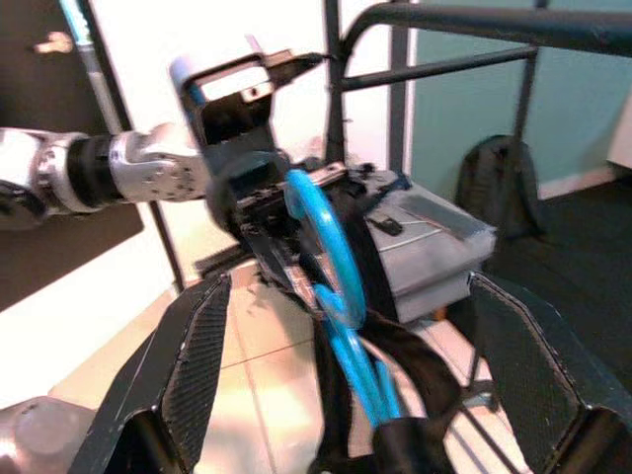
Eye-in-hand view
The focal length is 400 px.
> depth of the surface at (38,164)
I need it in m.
0.305m
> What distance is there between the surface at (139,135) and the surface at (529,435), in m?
0.317m
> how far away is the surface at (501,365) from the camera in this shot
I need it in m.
0.092m
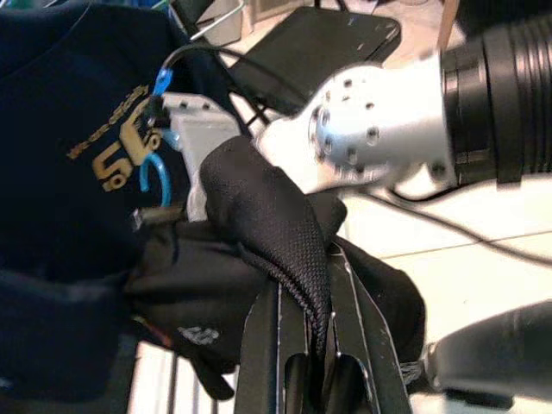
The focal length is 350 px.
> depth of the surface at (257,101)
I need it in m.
0.889m
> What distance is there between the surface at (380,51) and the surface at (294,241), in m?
0.924m
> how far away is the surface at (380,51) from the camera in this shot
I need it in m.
0.876m
